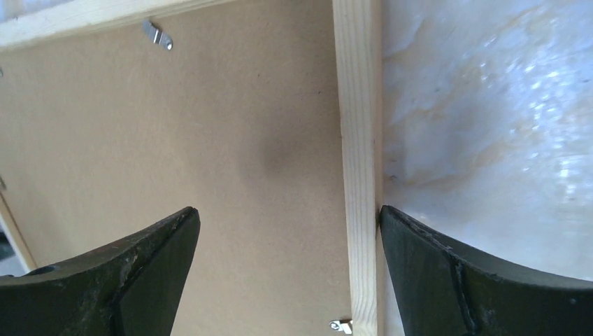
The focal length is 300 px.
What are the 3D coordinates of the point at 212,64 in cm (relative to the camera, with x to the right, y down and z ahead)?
(-4.8, -6.0, 17.1)

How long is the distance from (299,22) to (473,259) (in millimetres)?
122

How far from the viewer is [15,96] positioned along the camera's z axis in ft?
0.90

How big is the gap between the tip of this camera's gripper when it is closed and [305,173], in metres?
0.03

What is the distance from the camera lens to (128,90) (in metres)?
0.21

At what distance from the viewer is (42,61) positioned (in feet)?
0.78

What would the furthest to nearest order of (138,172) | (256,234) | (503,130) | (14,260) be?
(14,260) > (138,172) > (256,234) > (503,130)

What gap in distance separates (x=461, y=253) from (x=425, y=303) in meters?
0.02

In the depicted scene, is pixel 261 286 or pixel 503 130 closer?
pixel 503 130

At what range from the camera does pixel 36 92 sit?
0.26m

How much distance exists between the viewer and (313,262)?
0.616ft

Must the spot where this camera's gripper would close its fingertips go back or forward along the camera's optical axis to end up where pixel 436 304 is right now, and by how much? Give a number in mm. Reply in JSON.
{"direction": "back", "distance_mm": 58}

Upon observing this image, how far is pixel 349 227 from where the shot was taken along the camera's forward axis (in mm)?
157

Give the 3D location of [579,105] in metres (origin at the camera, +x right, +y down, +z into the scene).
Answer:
(0.106, -0.024, 0.112)

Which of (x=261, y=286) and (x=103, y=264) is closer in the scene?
(x=103, y=264)

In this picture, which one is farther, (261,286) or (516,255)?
(261,286)

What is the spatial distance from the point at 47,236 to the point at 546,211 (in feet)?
1.49

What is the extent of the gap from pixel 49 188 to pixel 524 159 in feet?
1.28

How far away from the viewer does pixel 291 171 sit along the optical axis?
172 millimetres

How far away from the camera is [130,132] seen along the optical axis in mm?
220

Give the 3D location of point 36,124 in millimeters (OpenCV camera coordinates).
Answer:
(-239, -41, 273)

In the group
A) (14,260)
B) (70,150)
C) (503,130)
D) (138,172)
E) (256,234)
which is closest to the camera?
(503,130)

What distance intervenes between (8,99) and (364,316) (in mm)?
358

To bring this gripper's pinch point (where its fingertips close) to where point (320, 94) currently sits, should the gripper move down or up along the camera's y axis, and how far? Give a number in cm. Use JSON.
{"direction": "up", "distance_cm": 5.8}

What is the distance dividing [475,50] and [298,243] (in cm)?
13.5

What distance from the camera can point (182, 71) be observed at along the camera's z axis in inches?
7.15

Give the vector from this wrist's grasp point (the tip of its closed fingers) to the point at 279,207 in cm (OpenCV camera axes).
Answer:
(-0.7, 0.2, 3.6)
